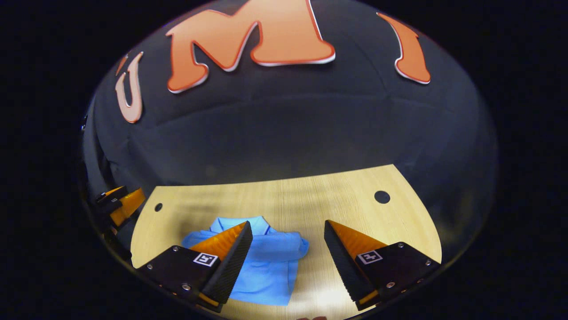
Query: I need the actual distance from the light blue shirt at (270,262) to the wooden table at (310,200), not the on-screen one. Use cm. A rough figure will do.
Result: 23
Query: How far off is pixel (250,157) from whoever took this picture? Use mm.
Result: 386
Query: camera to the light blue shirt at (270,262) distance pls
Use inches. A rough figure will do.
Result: 10
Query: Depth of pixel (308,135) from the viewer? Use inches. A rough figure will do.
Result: 13
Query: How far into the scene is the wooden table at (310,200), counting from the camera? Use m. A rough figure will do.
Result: 0.40
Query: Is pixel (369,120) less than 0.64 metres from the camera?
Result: yes
